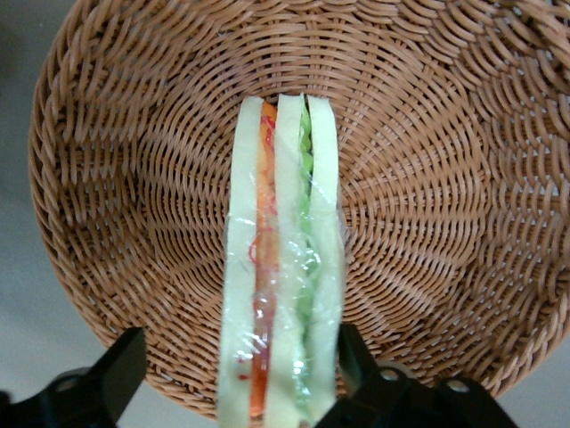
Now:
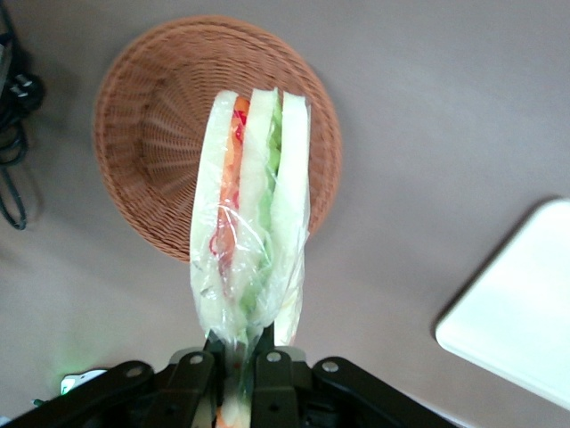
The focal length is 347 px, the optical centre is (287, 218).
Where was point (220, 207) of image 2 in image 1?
moved
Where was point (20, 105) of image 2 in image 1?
out of view
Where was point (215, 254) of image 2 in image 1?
moved
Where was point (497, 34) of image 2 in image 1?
out of view
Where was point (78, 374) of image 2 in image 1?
out of view
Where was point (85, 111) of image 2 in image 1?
[27, 107]
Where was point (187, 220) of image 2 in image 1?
[215, 326]
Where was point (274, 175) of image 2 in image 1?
moved
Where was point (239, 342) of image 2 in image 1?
moved
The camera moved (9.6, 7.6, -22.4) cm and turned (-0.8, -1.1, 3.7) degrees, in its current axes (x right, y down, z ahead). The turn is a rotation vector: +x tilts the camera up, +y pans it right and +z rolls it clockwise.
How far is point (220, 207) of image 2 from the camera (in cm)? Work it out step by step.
Same point in image 1: it moved, so can't triangulate
Depth by eye ≈ 13.2 cm
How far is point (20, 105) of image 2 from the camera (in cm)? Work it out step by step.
Same point in image 1: out of view, so can't triangulate
Depth by eye ≈ 43.1 cm
